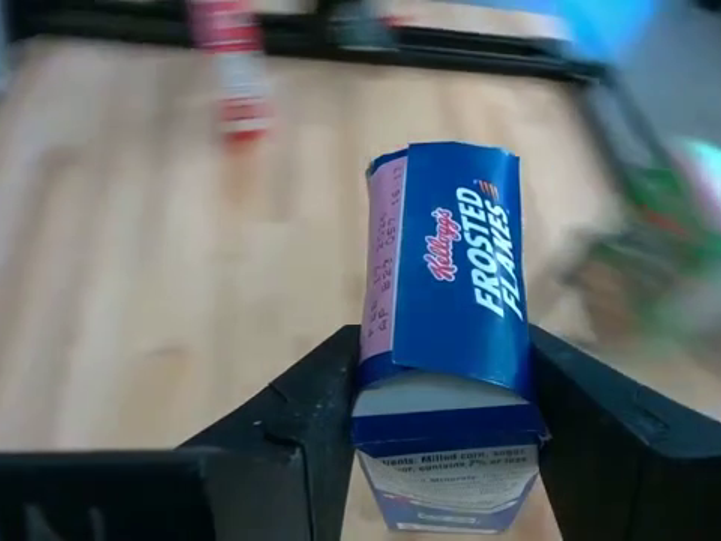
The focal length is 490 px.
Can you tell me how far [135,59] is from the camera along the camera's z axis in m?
0.624

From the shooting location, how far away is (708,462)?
0.154 feet

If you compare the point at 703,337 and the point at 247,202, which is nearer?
the point at 703,337

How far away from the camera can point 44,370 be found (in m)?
0.407

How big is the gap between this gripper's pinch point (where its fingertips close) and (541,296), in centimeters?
42.4

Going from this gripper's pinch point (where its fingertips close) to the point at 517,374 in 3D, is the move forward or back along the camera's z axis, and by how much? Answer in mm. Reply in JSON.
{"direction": "back", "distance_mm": 26}

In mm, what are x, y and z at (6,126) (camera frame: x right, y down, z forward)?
(-364, -149, 540)

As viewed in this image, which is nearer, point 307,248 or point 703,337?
point 703,337

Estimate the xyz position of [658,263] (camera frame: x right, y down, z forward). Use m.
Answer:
(0.161, -0.004, 0.252)

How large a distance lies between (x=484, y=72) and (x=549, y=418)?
0.706 meters

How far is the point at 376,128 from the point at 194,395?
372 mm

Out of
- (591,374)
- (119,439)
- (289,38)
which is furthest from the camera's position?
(289,38)

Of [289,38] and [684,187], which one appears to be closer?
[684,187]

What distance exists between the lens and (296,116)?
602 mm

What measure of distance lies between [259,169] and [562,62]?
49.1cm

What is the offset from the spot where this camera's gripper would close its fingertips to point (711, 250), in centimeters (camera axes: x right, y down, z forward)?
(14.5, -2.8, 10.9)

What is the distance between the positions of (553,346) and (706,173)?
197 millimetres

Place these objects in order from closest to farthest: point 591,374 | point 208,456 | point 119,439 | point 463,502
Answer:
point 208,456, point 591,374, point 463,502, point 119,439

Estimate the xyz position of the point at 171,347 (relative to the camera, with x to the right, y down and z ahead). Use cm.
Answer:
(-15.7, 6.5, 42.8)

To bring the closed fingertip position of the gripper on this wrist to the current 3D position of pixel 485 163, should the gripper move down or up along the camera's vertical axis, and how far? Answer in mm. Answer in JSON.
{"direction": "up", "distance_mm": 43}

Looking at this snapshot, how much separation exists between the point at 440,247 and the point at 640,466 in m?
0.051

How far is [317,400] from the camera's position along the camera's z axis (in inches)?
2.82

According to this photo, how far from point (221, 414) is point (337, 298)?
14.2 centimetres

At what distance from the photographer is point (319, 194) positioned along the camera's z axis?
1.765 feet

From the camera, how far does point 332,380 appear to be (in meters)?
0.079

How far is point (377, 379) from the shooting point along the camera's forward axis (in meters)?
0.082

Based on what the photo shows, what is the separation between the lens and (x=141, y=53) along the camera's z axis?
63.2 centimetres
